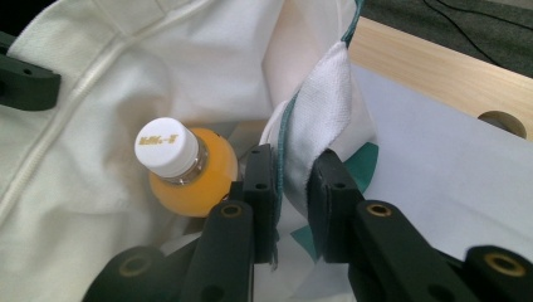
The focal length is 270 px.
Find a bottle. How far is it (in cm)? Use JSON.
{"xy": [187, 157], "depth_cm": 14.8}
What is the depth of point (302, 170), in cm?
10.7
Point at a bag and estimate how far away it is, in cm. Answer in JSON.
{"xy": [206, 62], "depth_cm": 17.3}
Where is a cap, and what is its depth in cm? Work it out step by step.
Pixel: (165, 141)
Edge pixels: (143, 127), (188, 167)
Span in pixels = sqrt((188 - 143)^2 + (167 - 127)^2) = 60 px
Physical span: about 3.2 cm
Depth = focal length * physical span / span in pixels = 270 * 3.2 / 60 = 14.4 cm
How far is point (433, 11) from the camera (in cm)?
114.8
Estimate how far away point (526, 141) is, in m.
0.280
